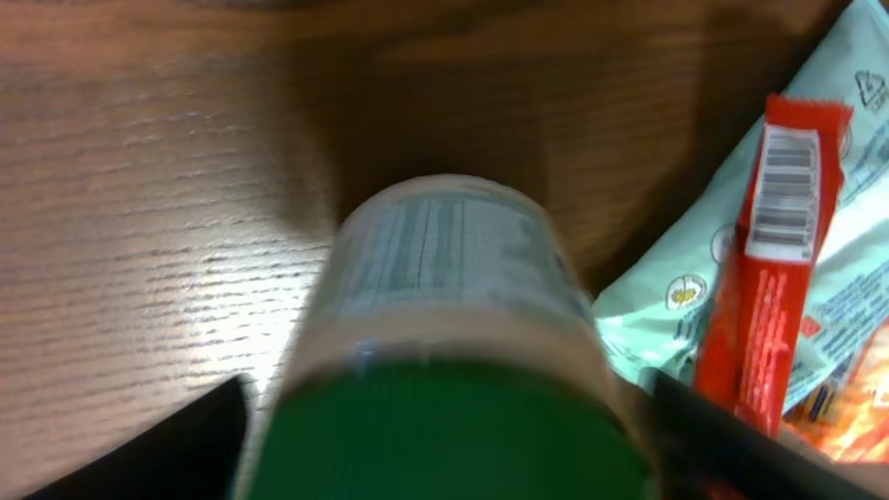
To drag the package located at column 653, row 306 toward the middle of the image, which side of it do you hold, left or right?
left
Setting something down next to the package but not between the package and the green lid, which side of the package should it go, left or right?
right
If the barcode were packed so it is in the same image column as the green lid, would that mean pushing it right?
no
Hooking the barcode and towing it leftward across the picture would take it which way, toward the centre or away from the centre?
toward the centre
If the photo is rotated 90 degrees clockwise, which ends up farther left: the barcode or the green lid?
the green lid
